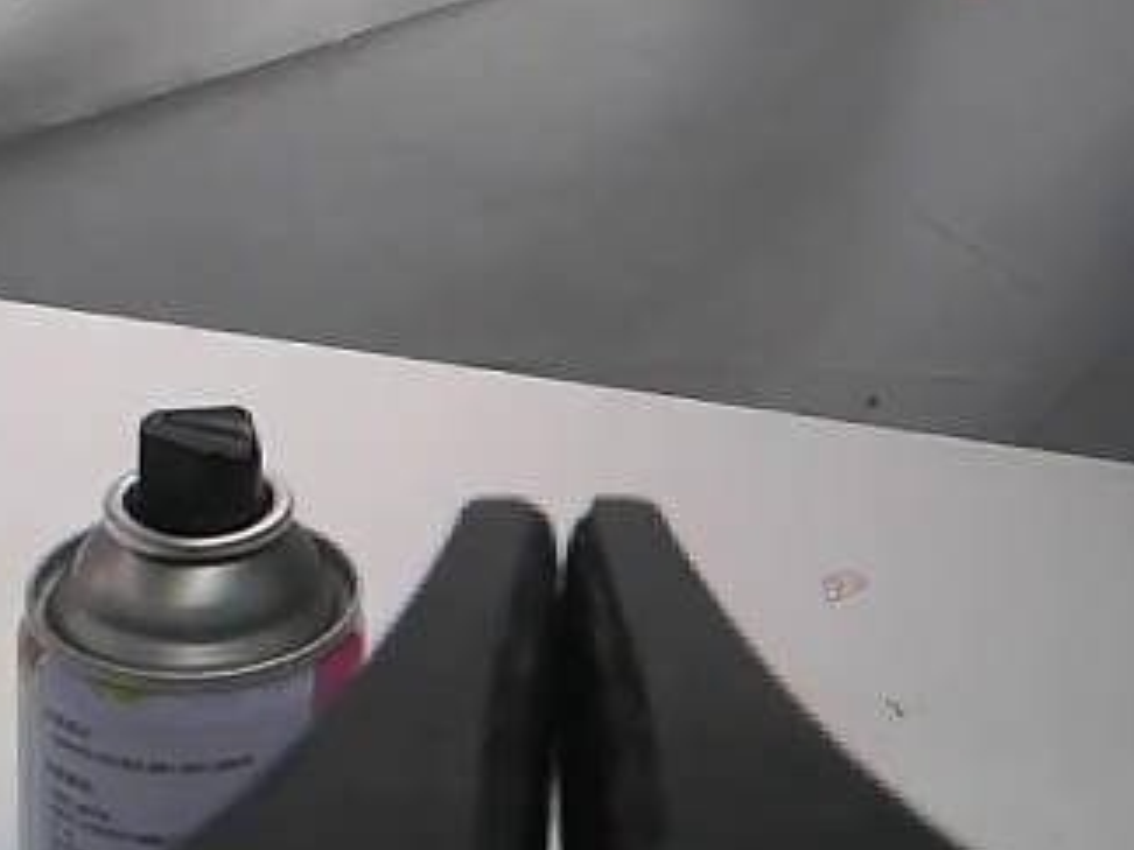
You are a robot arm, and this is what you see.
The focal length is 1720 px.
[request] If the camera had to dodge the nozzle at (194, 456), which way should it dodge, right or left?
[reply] Right.
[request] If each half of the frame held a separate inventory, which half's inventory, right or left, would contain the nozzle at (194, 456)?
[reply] Left.
